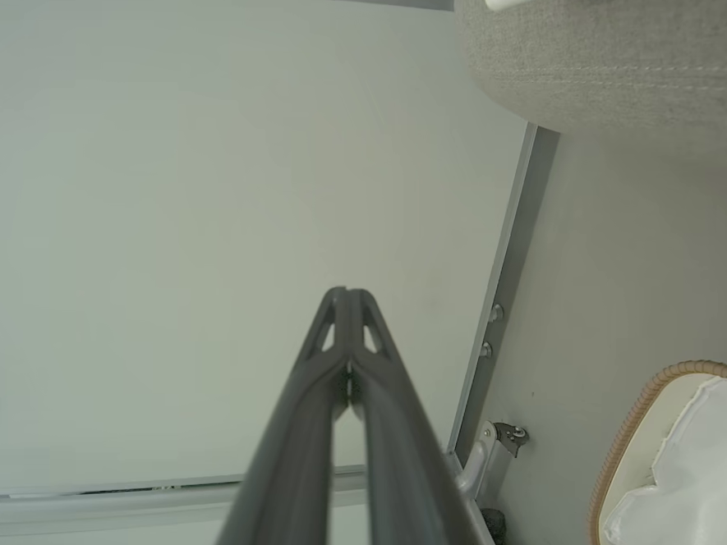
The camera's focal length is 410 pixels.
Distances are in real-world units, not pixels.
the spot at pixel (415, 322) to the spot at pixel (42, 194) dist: 0.68m
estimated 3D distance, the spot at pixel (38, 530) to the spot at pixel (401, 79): 1.14m
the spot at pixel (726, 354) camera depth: 0.46m
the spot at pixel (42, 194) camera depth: 0.58m
